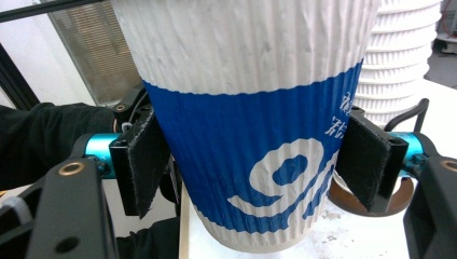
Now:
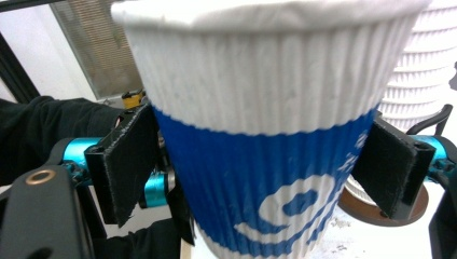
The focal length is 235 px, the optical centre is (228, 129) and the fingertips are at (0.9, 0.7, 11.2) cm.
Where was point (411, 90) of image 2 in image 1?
[387, 86]
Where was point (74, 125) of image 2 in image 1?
[75, 127]
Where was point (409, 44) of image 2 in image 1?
[382, 43]
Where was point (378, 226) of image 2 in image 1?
[367, 217]
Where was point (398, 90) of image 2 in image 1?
[376, 86]
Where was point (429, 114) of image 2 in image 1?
[407, 108]
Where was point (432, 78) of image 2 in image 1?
[407, 74]
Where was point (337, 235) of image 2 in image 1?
[327, 227]
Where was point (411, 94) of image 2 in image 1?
[388, 90]
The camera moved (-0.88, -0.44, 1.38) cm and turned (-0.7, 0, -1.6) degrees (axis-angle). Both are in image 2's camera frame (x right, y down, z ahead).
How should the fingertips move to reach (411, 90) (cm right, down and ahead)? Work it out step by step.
In image 1: (387, 86)
Lens distortion: small
Corrected for the turn = (387, 86) rotated by (0.7, 0, 1.6) degrees = (389, 87)
Disparity in x = 389 − 411 = -22 px
Pixels from centre = 389 − 228 = 161 px
Depth = (focal length × move right − pixels from centre × move ahead) / disparity = (235 × (-0.88) − 161 × 1.38) / (-22) = (-206.8 − 222.18) / (-22) = -428.98 / (-22) = 19.5 cm
Right of the camera = (x − centre x) × depth / focal length = (411 − 228) × 19.5 / 235 = 15.2 cm
Down from the camera = (y − centre y) × depth / focal length = (90 − 129) × 19.5 / 235 = -3.2 cm
From the fingertips = (right, down, depth) − fingertips = (15.2, -3.2, 19.5) − (0.9, 0.7, 11.2) = (14.3, -3.9, 8.3) cm
Would closing now pinch that exact spot? no
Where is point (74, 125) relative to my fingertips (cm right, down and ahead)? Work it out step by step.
In image 1: (75, 127)
Lens distortion: small
Corrected for the turn = (75, 127) rotated by (0.7, 0, 1.6) degrees = (75, 120)
Disparity in y = 120 − 125 = -5 px, too small to triangulate
Estimated depth ≈ 29.0 cm
Right of the camera ≈ -19.2 cm
Down from the camera ≈ -0.4 cm
From the fingertips = (right, down, depth) − fingertips = (-19.2, -0.4, 29.0) − (0.9, 0.7, 11.2) = (-20.1, -1.1, 17.8) cm
Would closing now pinch that exact spot? no
